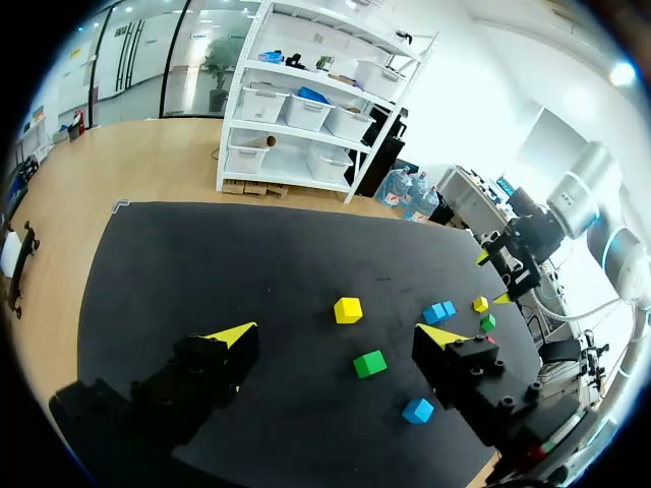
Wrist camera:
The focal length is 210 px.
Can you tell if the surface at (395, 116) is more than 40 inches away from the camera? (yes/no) Yes.
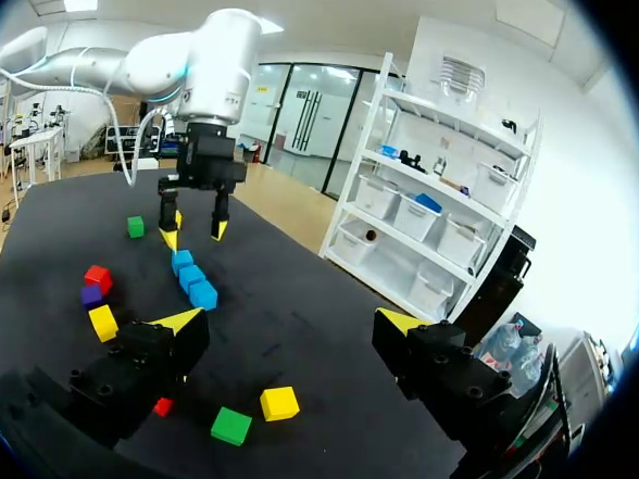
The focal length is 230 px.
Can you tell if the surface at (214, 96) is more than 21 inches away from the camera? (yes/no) No.
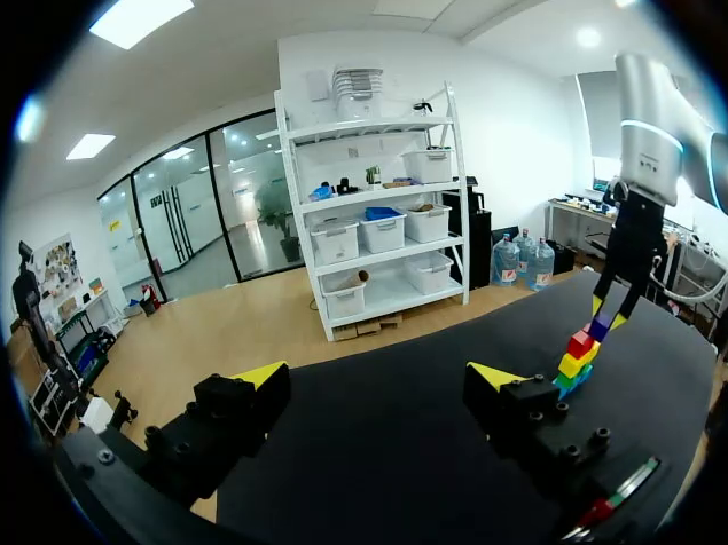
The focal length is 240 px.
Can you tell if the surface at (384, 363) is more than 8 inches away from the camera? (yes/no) Yes.
